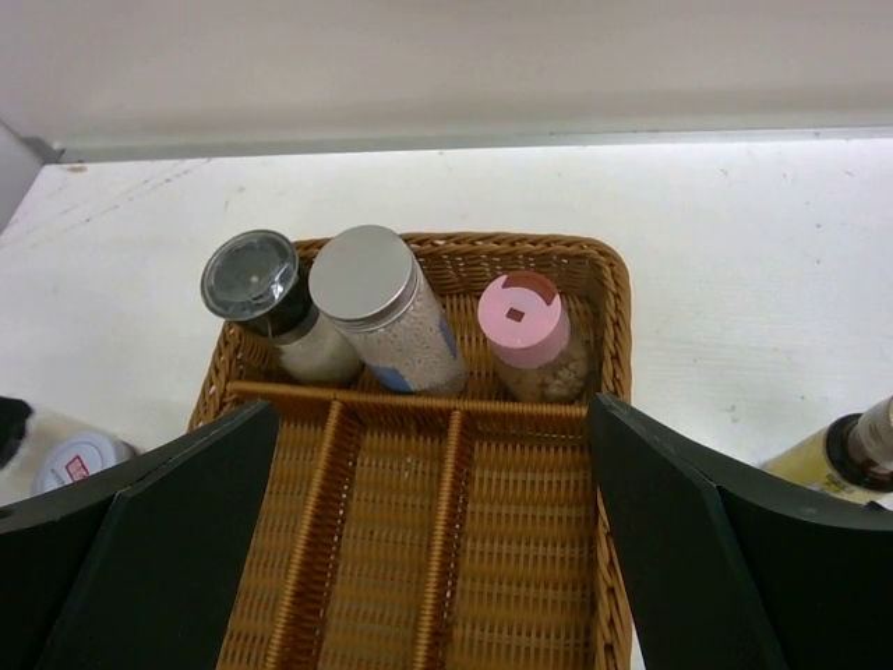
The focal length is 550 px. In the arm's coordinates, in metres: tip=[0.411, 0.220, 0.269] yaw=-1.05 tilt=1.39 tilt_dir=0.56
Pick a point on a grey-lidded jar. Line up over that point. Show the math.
Grey-lidded jar: at (370, 286)
Going straight down, the gripper lands at: (525, 547)
Offset right in the image ≈ -0.054 m
Offset up in the image ≈ 0.105 m
Image right, in the arm's axes = (cos(yaw), sin(yaw)) = (cos(-1.05), sin(-1.05)) = (0.498, -0.867)
Image up, in the arm's axes = (-sin(yaw), cos(yaw)) = (0.867, 0.498)
Move = offset right × image right + offset up × image up = -0.054 × (0.498, -0.867) + 0.105 × (0.867, 0.498) = (0.064, 0.099) m
Target = tip + move = (0.411, 0.220) + (0.064, 0.099) = (0.475, 0.319) m
Distance to move = √(0.064² + 0.099²) = 0.118 m
Already lined up (within 0.02 m)? 0.118 ≥ 0.02, so no
